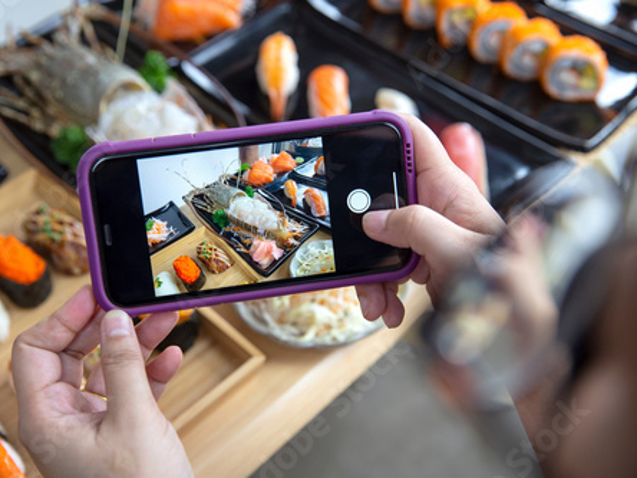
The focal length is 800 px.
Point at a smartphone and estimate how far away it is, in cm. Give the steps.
Position in the image: (244, 211)
Opposite edges: (86, 237), (413, 183)
Span in pixels = sqrt((413 - 86)^2 + (237 - 183)^2) = 331 px
Real span: about 16.4 cm
Distance from the camera = focal length * real span / span in pixels = 800 * 16.4 / 331 = 39.6 cm
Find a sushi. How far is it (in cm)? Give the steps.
Position in the image: (277, 71)
Opposite edges: (277, 32), (279, 119)
Span in pixels = sqrt((279 - 277)^2 + (119 - 32)^2) = 87 px
Real span: about 7.1 cm
Distance from the camera = focal length * real span / span in pixels = 800 * 7.1 / 87 = 65.3 cm
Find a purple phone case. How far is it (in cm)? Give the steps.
Position in the image: (234, 137)
Opposite edges: (85, 223), (415, 177)
Span in pixels = sqrt((415 - 85)^2 + (223 - 177)^2) = 333 px
Real span: about 15.9 cm
Distance from the camera = focal length * real span / span in pixels = 800 * 15.9 / 333 = 38.2 cm
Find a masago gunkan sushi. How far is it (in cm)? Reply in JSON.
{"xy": [17, 270], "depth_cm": 49.5}
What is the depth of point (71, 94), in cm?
62.5
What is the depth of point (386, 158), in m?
0.397
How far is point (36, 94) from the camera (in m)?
0.651
